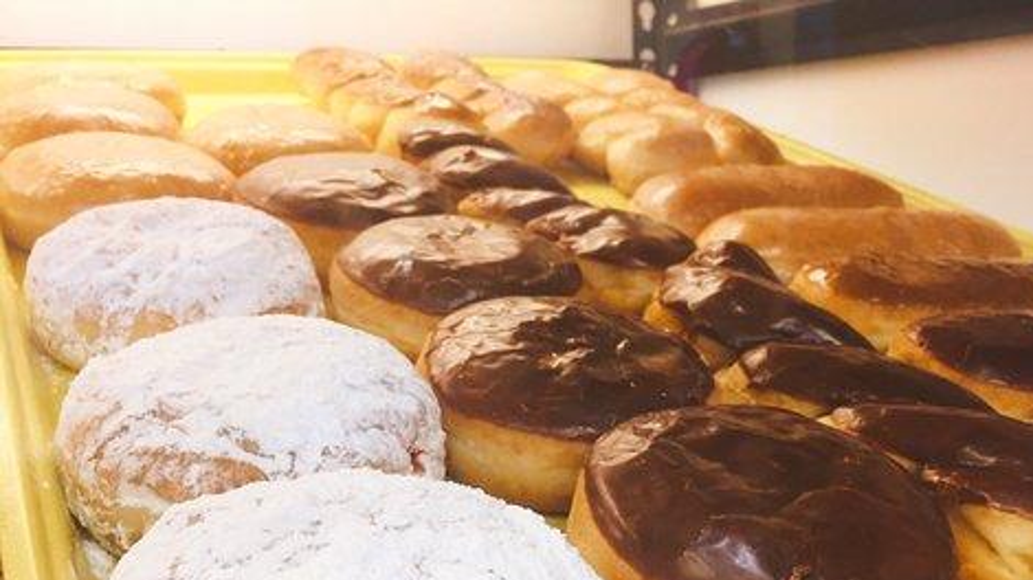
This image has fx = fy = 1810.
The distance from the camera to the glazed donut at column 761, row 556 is 39.9cm.
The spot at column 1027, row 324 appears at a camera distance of 54.8cm.
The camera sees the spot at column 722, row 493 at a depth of 41.5cm.
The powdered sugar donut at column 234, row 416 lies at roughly 43.5cm from the camera.
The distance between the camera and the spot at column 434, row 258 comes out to 54.1cm.
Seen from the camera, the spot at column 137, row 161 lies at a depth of 59.2cm.
